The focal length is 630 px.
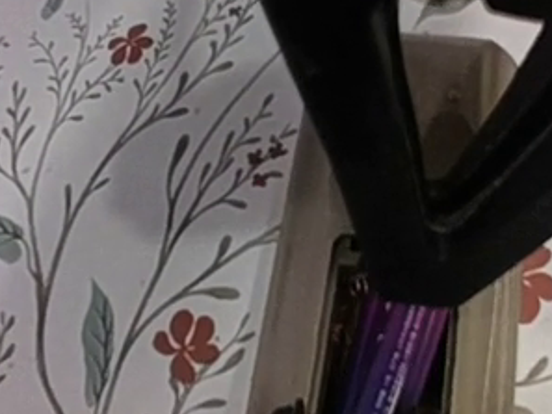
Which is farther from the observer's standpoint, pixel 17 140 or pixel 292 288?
pixel 17 140

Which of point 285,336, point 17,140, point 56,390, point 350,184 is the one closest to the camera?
point 350,184

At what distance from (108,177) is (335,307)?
0.073m

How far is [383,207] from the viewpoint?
0.084 metres

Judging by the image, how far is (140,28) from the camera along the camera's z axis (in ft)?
0.584

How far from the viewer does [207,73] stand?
0.167 meters

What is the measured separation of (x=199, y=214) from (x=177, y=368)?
3.7 cm

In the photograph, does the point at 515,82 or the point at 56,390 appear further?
the point at 56,390

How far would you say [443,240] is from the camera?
0.093 meters

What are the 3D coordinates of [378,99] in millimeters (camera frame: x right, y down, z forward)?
(11, -11, 66)

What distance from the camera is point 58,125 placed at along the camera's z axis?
0.551ft

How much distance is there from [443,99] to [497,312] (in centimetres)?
4.6

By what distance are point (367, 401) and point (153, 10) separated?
5.10 inches

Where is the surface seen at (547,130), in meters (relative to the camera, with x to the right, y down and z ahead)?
(0.035, -0.009, 0.076)

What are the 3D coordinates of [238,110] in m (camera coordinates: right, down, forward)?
(-0.010, -0.024, 0.160)

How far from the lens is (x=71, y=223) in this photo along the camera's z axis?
6.10 inches

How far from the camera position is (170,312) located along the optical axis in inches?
5.56

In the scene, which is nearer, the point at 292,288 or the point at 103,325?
the point at 292,288

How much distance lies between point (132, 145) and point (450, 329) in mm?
93

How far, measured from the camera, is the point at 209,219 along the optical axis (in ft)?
0.489

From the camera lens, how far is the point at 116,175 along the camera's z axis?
159 millimetres

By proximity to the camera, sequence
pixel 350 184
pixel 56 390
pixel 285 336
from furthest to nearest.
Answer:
pixel 56 390 > pixel 285 336 > pixel 350 184

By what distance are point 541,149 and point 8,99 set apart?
0.152 metres
